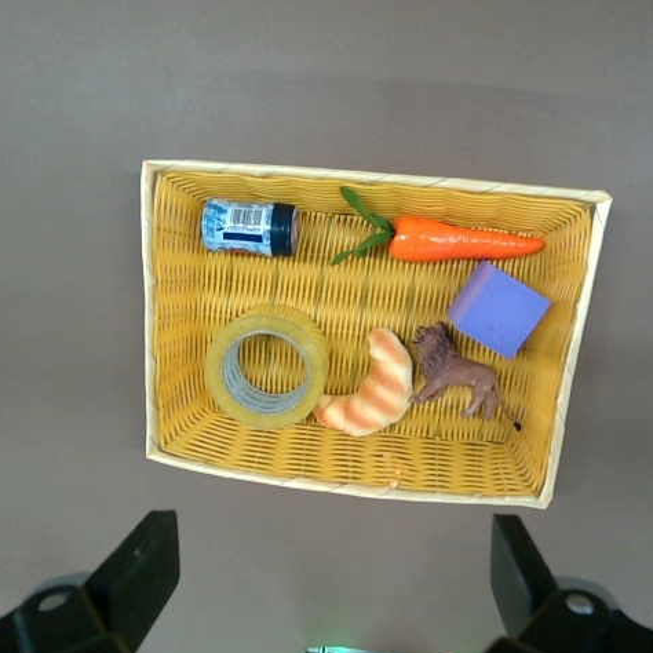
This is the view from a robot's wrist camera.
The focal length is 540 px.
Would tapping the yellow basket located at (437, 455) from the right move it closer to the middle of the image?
yes

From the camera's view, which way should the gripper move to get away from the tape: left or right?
right

